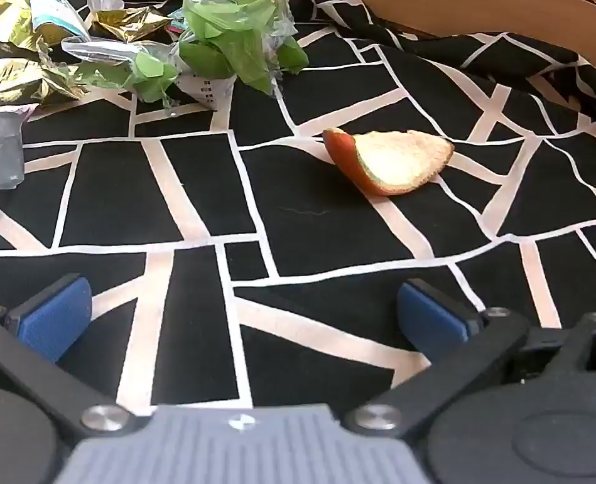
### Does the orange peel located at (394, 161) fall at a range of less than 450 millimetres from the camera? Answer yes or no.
yes

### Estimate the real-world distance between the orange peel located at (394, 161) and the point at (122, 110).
approximately 144 millimetres

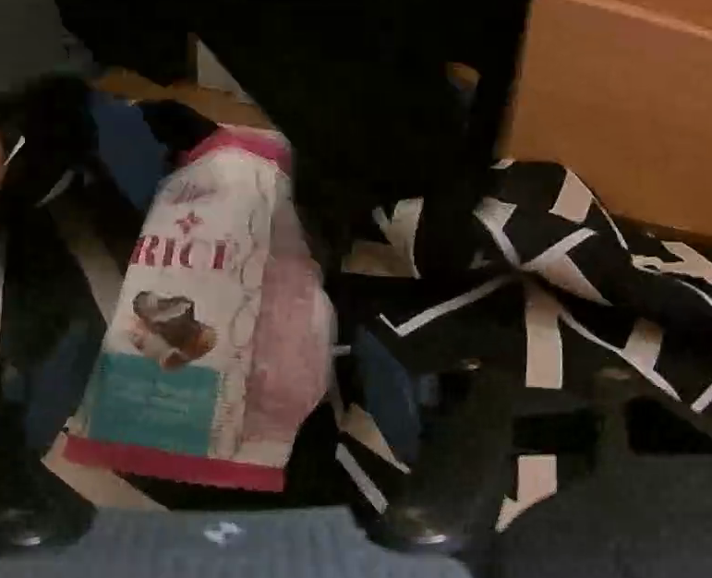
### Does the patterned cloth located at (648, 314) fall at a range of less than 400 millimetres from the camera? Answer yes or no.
yes

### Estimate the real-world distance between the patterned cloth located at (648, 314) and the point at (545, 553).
approximately 150 millimetres

